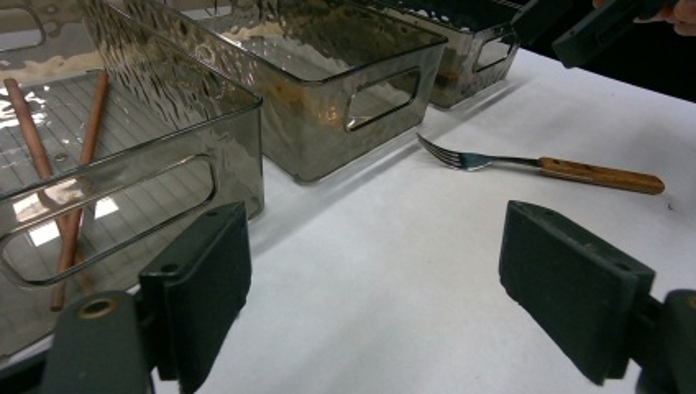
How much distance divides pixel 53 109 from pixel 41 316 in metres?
0.214

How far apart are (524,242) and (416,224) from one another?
14.7 cm

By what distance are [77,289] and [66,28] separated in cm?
27.3

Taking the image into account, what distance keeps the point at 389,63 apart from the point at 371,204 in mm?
96

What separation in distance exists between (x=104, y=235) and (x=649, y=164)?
17.08 inches

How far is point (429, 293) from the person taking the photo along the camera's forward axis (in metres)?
0.196

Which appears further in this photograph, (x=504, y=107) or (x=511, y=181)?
(x=504, y=107)

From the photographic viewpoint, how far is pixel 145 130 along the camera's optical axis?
0.276 m

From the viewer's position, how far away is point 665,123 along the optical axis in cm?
38.9

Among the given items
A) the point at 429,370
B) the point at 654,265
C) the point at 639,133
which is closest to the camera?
the point at 429,370

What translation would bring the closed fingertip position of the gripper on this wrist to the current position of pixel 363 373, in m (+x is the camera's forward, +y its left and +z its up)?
(0.047, 0.003, -0.072)

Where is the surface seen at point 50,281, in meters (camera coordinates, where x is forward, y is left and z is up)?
(0.141, 0.119, -0.034)

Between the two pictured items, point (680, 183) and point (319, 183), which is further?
point (680, 183)

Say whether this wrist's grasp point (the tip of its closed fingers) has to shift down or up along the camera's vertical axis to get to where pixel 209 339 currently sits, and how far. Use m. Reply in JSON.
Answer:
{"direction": "down", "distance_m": 0.022}

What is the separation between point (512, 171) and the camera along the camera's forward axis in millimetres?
292

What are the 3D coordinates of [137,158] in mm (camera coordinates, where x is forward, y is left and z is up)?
(142, 85, 16)

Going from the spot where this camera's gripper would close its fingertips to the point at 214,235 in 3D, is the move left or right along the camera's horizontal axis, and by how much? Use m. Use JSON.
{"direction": "left", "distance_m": 0.039}

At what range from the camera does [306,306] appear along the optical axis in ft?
0.598

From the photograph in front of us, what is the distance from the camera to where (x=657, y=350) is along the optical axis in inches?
2.39

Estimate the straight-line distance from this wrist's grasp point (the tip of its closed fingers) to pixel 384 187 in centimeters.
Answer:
14.8

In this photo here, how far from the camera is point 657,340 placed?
6.1 cm

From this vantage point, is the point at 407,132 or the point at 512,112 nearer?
the point at 407,132

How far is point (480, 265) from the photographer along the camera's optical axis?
215 mm

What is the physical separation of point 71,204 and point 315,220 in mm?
128

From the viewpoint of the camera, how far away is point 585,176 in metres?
0.284

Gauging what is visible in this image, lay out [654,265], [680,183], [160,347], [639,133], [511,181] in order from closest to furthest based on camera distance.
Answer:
[160,347]
[654,265]
[511,181]
[680,183]
[639,133]

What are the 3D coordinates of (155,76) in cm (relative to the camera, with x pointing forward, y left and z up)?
(25.9, 14.1, 8.8)
